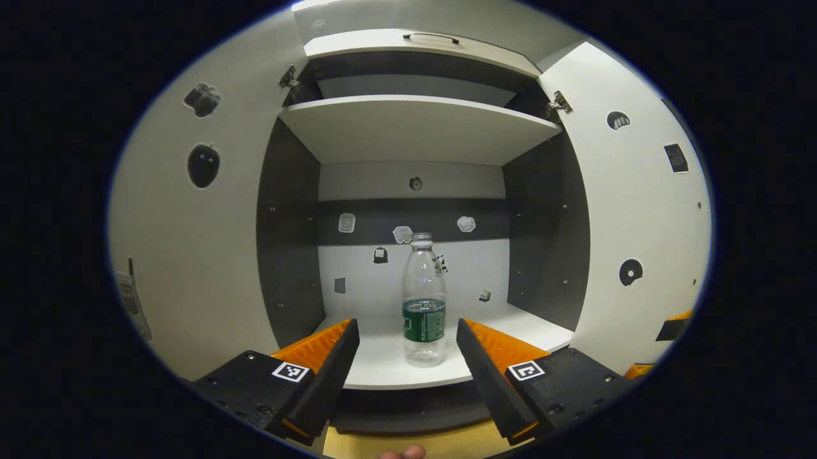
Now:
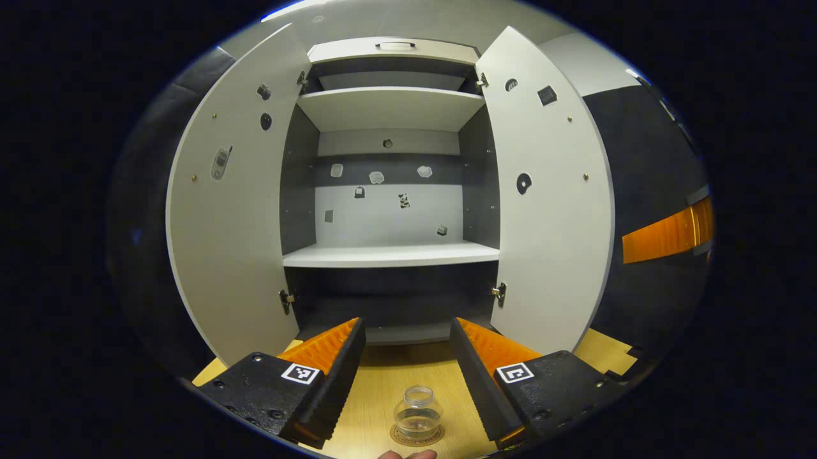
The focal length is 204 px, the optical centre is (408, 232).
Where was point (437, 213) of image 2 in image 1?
[480, 277]
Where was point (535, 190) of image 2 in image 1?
[645, 285]
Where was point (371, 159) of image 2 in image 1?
[393, 207]
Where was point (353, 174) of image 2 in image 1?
[370, 228]
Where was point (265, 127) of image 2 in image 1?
[202, 179]
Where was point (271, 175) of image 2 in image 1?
[235, 273]
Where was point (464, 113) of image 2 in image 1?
[521, 142]
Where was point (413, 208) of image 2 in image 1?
[450, 273]
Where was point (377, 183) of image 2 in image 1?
[404, 243]
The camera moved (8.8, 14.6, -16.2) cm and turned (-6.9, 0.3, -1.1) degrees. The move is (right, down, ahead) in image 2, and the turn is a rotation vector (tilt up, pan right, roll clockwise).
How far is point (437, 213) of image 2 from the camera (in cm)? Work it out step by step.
Match in image 1: (480, 277)
Lens distortion: too large to triangulate
Depth ≈ 67.3 cm
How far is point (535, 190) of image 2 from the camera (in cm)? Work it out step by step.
Match in image 1: (645, 285)
Lens distortion: too large to triangulate
Depth ≈ 27.7 cm
